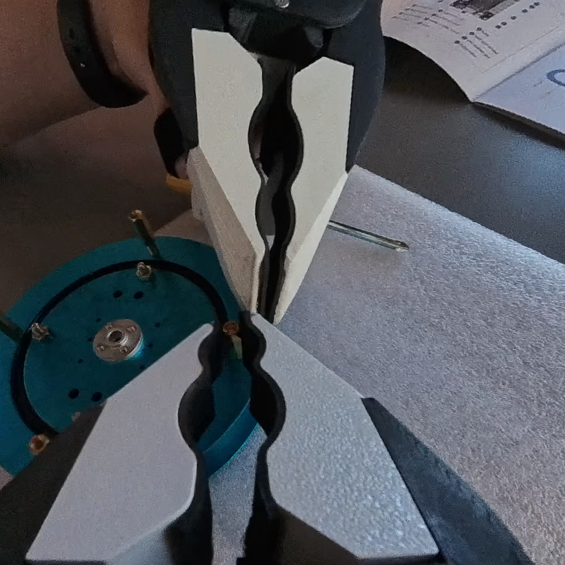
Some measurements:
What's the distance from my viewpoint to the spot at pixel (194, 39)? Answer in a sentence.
The camera's distance to the spot at pixel (194, 39) comes out to 160 mm.
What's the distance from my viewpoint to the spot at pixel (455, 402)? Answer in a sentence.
The camera's distance to the spot at pixel (455, 402) comes out to 155 mm.
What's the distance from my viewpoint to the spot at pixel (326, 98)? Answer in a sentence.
The camera's distance to the spot at pixel (326, 98) comes out to 176 mm.
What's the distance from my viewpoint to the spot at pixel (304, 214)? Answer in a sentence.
The camera's distance to the spot at pixel (304, 214) comes out to 163 mm.
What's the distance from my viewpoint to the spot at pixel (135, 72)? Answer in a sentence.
The camera's distance to the spot at pixel (135, 72) comes out to 228 mm.
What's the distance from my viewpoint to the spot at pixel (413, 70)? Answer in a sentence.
The camera's distance to the spot at pixel (413, 70) comes out to 320 mm.
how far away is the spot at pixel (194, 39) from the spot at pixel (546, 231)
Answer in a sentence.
The spot at pixel (546, 231) and the spot at pixel (194, 39) are 169 mm apart.
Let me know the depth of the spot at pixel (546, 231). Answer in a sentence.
The depth of the spot at pixel (546, 231) is 210 mm.
